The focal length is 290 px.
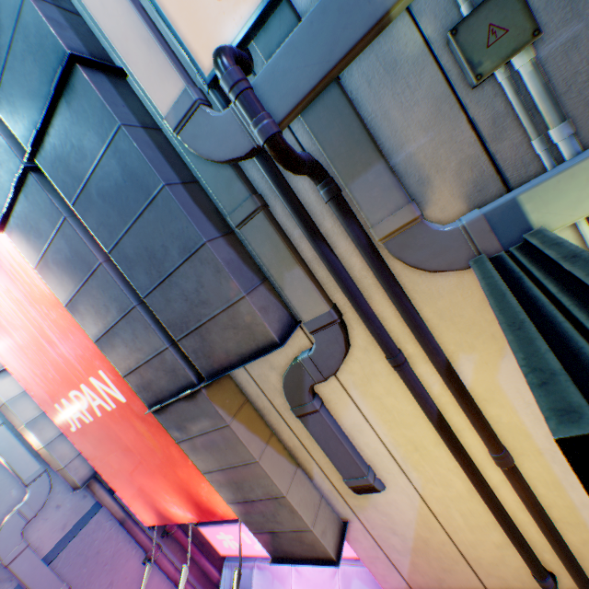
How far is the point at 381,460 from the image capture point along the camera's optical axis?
3068mm

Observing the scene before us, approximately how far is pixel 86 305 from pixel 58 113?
5.78 feet

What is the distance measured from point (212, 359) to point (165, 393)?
95cm

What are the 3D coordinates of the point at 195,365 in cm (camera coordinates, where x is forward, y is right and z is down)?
(302, -101, 73)

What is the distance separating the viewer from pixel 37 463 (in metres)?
5.18

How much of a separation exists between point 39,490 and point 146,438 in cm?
274

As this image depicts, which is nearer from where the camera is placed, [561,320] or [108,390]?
[561,320]

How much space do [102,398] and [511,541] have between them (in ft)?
16.4

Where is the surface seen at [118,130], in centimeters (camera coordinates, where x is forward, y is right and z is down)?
(213, -128, -119)

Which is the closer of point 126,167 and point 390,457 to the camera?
point 126,167

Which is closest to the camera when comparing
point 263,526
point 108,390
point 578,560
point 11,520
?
point 578,560

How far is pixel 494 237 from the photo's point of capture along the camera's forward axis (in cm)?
175

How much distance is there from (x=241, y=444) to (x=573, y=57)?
3744 millimetres

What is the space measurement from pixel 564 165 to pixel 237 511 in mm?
4471

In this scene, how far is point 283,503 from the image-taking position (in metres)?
3.20

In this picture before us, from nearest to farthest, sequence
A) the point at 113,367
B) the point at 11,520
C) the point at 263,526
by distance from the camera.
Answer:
the point at 263,526 → the point at 113,367 → the point at 11,520

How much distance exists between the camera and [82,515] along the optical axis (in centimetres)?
544

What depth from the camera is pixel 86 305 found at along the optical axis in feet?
10.2

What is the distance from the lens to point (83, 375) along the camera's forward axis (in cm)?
418

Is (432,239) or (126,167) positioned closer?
(432,239)

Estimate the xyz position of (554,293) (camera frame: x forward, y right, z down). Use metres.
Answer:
(1.11, 0.98, -0.01)

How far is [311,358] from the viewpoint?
270 centimetres

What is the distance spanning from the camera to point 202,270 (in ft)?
7.72
